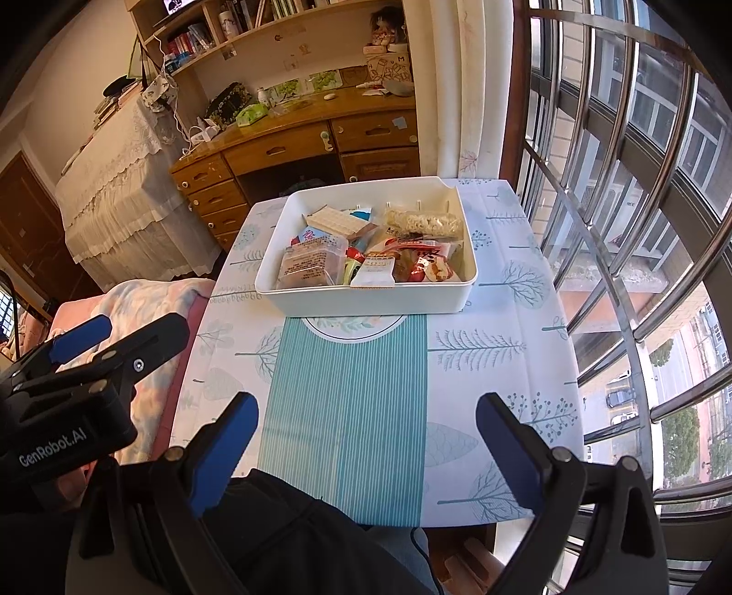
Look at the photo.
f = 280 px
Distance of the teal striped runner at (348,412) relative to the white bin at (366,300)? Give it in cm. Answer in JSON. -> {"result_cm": 15.6}
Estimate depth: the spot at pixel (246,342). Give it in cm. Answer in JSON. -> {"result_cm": 45.1}
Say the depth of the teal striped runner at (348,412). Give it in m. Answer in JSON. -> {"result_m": 0.364}
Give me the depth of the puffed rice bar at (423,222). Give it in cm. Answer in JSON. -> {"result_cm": 39.3}
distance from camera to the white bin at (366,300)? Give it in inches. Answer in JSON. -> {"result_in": 15.2}
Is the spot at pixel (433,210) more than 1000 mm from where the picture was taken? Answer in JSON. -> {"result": false}
